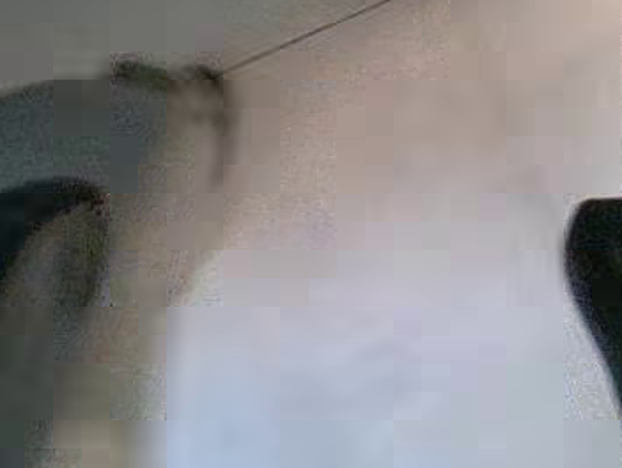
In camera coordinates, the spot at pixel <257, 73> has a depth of 0.569 metres.
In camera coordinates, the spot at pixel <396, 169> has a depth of 0.600 metres.
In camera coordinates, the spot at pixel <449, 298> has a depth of 0.641 metres.
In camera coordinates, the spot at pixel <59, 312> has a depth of 0.091 metres.
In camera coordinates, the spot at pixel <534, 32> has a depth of 0.572 metres.
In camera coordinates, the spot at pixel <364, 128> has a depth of 0.588 metres.
